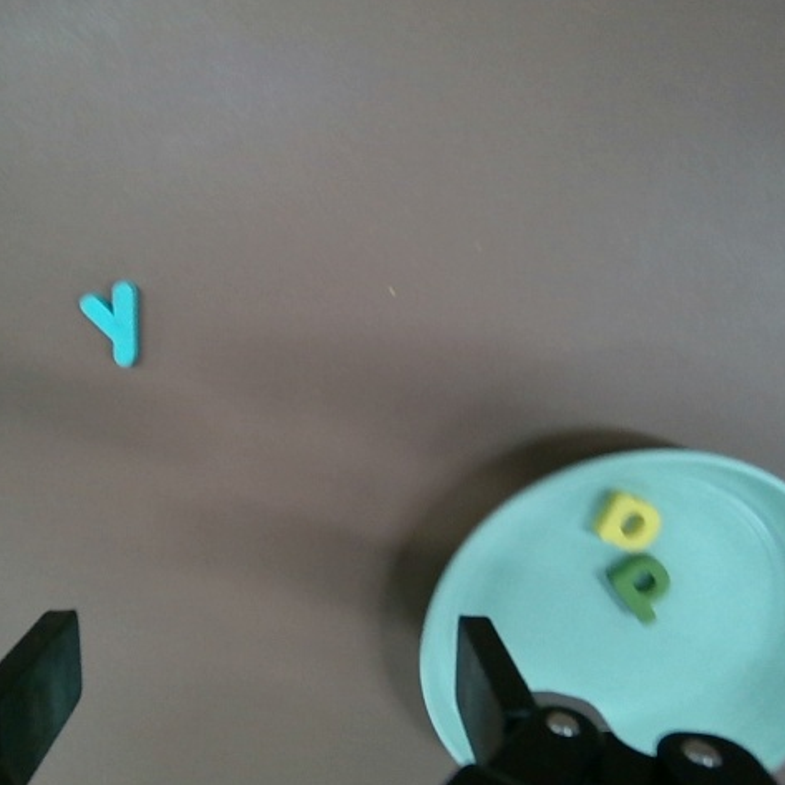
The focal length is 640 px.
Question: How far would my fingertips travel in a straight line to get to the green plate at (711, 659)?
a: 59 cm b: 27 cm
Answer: b

